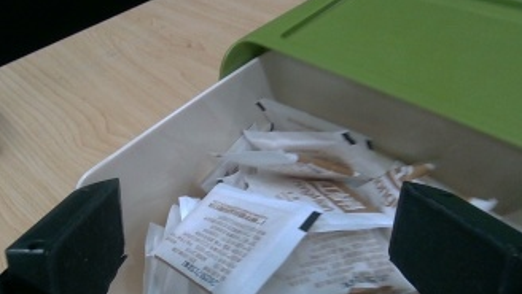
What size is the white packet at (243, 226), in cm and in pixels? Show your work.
Actual size ≈ 4.6 cm
Edges: (198, 281), (268, 197)
Apparent size = sqrt((268 - 198)^2 + (281 - 197)^2) = 109 px
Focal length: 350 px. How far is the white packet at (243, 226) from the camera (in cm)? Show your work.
Distance from the camera = focal length * actual size / apparent size = 350 * 4.6 / 109 = 14.8 cm
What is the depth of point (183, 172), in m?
0.178
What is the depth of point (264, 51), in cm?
17.4
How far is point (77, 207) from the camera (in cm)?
7.7
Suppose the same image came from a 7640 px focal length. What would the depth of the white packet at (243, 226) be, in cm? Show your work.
Distance from the camera = focal length * actual size / apparent size = 7640 * 4.6 / 109 = 322.4 cm
